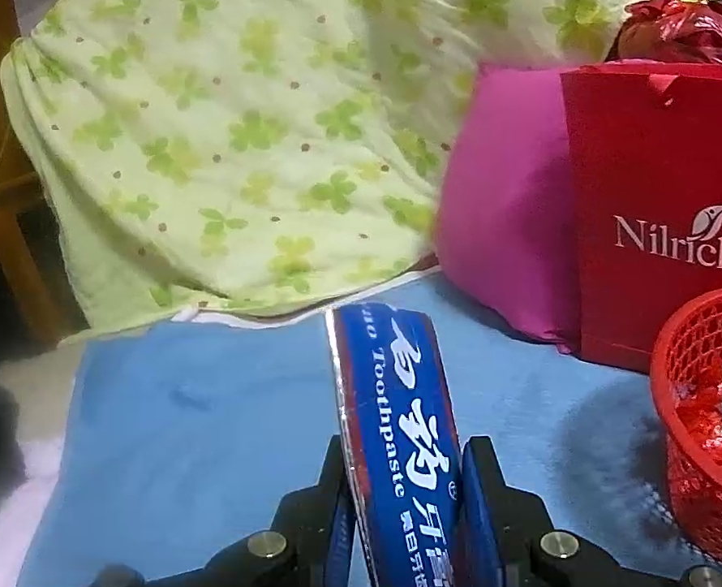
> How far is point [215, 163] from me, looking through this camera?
41.7 inches
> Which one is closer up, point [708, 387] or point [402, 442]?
point [402, 442]
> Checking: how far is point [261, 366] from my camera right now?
30.0 inches
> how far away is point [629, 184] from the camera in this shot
15.7 inches
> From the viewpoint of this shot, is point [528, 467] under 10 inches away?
nope
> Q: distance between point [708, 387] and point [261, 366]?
24.4 inches
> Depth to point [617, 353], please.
19.8 inches
